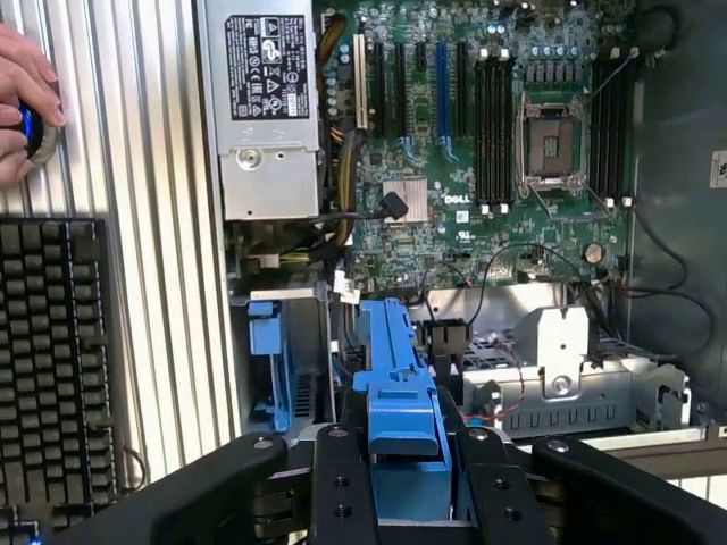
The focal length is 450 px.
Prompt: Depth of the point at <16, 399> from the viewer?
Response: 0.439 metres.

Prompt: Which has the larger depth value, the point at <234, 253> or the point at <27, 500>?
Response: The point at <27, 500>.

Prompt: distance from the point at <276, 111> to the point at <624, 487>?
Response: 0.276 metres.

